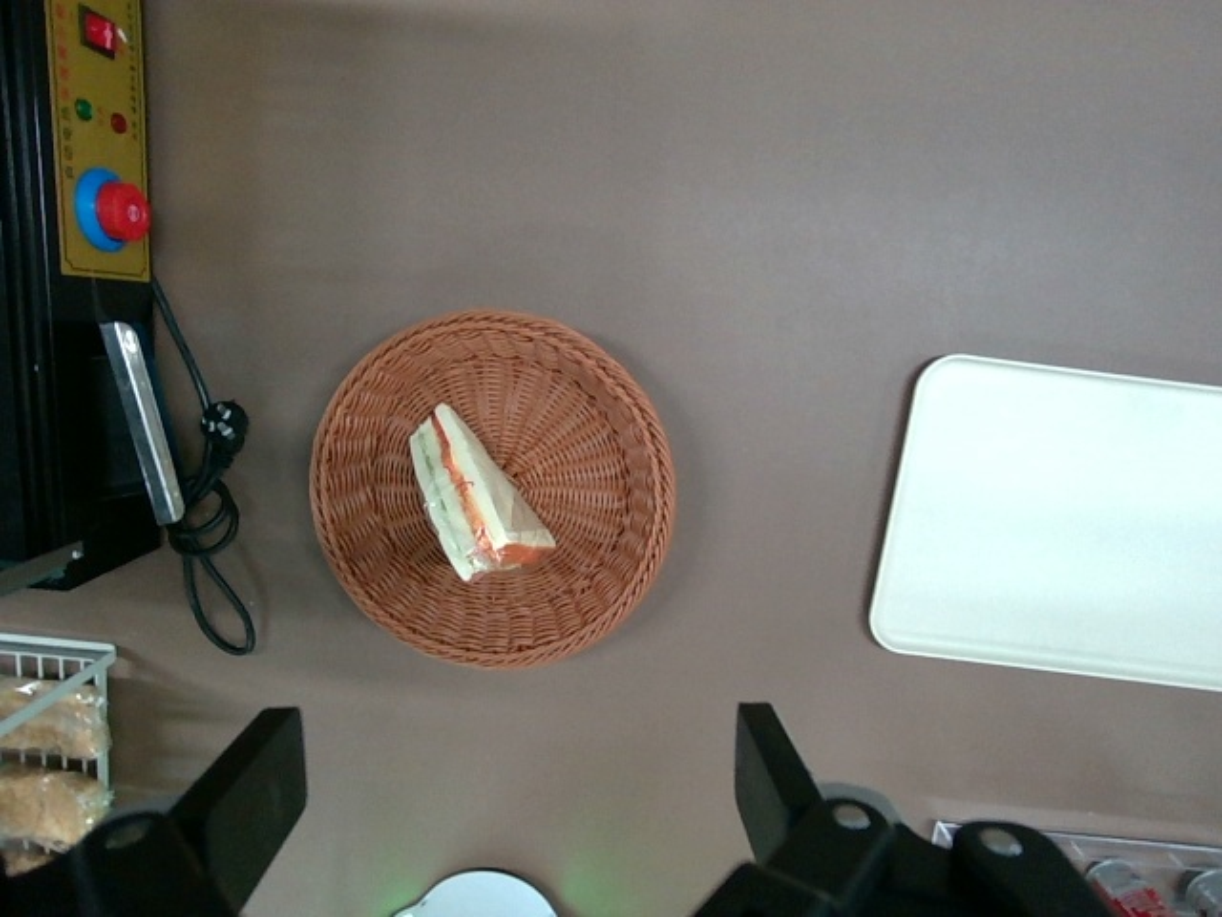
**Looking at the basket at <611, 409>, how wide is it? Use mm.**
292 mm

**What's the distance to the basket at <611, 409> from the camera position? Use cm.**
60.1 cm

